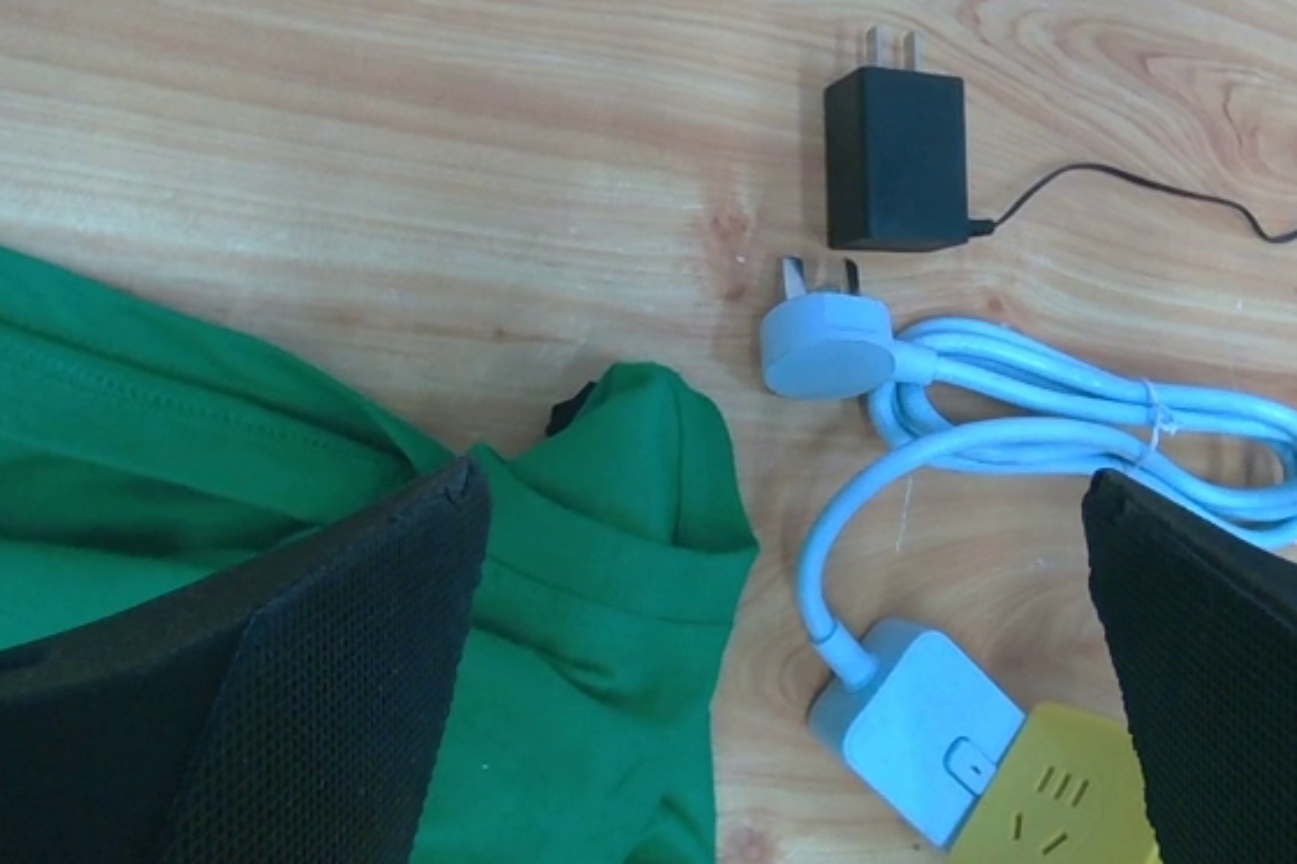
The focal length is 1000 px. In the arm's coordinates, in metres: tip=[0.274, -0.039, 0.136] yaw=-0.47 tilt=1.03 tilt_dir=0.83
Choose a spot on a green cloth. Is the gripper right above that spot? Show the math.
Green cloth: pixel (61, 448)
Spot straight below the gripper: (623, 468)
Gap right in the image ≈ -0.116 m
Gap up in the image ≈ 0.003 m
Image right, in the arm's axes = (cos(yaw), sin(yaw)) = (cos(-0.47), sin(-0.47)) = (0.892, -0.453)
Image up, in the arm's axes = (-sin(yaw), cos(yaw)) = (0.453, 0.892)
Move = gap right × image right + gap up × image up = -0.116 × (0.892, -0.453) + 0.003 × (0.453, 0.892) = (-0.102, 0.055) m
New position = tip + move = (0.274, -0.039) + (-0.102, 0.055) = (0.172, 0.016) m
Distance to move = √((-0.102)² + 0.055²) = 0.116 m
Lined up (within 0.02 m)? 0.116 ≥ 0.02, so no
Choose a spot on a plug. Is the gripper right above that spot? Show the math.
Plug: pixel (920, 726)
Spot straight below the gripper: (623, 468)
Gap right in the image ≈ 0.086 m
Gap up in the image ≈ -0.068 m
Image right, in the arm's axes = (cos(yaw), sin(yaw)) = (cos(-0.47), sin(-0.47)) = (0.892, -0.453)
Image up, in the arm's axes = (-sin(yaw), cos(yaw)) = (0.453, 0.892)
Move = gap right × image right + gap up × image up = 0.086 × (0.892, -0.453) + (-0.068) × (0.453, 0.892) = (0.046, -0.100) m
New position = tip + move = (0.274, -0.039) + (0.046, -0.100) = (0.320, -0.139) m
Distance to move = √(0.046² + (-0.100)²) = 0.110 m
Lined up (within 0.02 m)? 0.110 ≥ 0.02, so no
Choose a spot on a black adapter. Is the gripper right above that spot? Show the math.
Black adapter: pixel (892, 107)
Spot straight below the gripper: (623, 468)
Gap right in the image ≈ 0.074 m
Gap up in the image ≈ 0.101 m
Image right, in the arm's axes = (cos(yaw), sin(yaw)) = (cos(-0.47), sin(-0.47)) = (0.892, -0.453)
Image up, in the arm's axes = (-sin(yaw), cos(yaw)) = (0.453, 0.892)
Move = gap right × image right + gap up × image up = 0.074 × (0.892, -0.453) + 0.101 × (0.453, 0.892) = (0.112, 0.057) m
New position = tip + move = (0.274, -0.039) + (0.112, 0.057) = (0.386, 0.018) m
Distance to move = √(0.112² + 0.057²) = 0.126 m
Lined up (within 0.02 m)? 0.126 ≥ 0.02, so no
